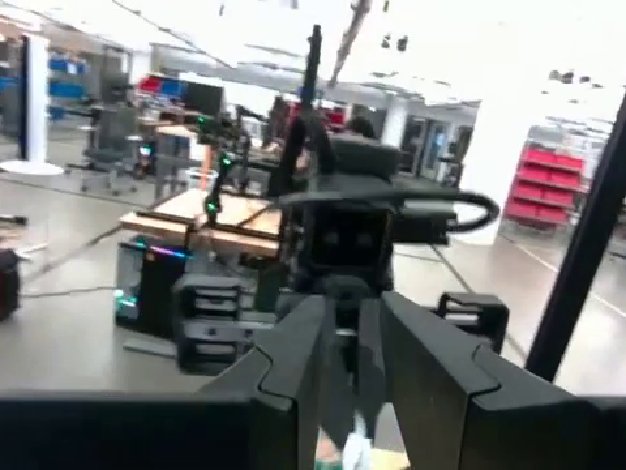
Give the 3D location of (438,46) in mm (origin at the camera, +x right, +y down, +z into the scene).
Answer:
(1356, -2030, 4544)

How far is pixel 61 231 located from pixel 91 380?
216.7 centimetres

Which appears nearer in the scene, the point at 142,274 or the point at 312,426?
the point at 312,426

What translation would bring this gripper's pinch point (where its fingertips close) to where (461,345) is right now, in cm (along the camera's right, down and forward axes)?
(1.6, -0.1, -3.6)

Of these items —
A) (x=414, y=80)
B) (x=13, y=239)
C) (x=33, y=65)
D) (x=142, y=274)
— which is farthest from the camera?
(x=414, y=80)

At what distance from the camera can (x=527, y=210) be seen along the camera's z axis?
5693mm

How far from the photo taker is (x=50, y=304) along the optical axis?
2580mm

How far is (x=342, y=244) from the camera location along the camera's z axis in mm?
245

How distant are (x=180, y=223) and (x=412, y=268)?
2.871 m

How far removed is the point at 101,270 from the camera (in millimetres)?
3137

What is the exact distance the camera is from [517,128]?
15.504 ft

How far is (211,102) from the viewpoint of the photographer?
199.38 inches

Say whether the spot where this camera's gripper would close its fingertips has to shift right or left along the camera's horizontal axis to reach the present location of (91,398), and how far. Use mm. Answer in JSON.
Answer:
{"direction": "left", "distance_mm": 28}

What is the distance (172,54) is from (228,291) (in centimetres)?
549.5

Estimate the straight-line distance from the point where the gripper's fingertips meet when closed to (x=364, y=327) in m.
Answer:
0.109

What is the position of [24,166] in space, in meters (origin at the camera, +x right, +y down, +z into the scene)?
(-2.070, -0.491, 3.004)

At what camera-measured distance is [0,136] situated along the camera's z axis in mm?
3801

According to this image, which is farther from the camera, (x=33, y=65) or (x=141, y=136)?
(x=141, y=136)

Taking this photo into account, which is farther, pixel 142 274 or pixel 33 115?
pixel 33 115

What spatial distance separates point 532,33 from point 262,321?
518.8 cm

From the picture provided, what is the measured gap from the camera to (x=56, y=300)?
2640mm

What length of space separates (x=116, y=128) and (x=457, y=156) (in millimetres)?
4011

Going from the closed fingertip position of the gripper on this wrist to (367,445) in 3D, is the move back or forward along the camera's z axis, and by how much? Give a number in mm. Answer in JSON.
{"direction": "forward", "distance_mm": 56}

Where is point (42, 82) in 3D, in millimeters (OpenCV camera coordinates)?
(-1908, -1072, 2960)

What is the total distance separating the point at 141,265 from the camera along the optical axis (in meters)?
2.361

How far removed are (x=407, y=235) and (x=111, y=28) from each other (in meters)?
5.790

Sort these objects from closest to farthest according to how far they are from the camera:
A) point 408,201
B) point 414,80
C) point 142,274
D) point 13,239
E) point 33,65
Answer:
1. point 408,201
2. point 142,274
3. point 33,65
4. point 13,239
5. point 414,80
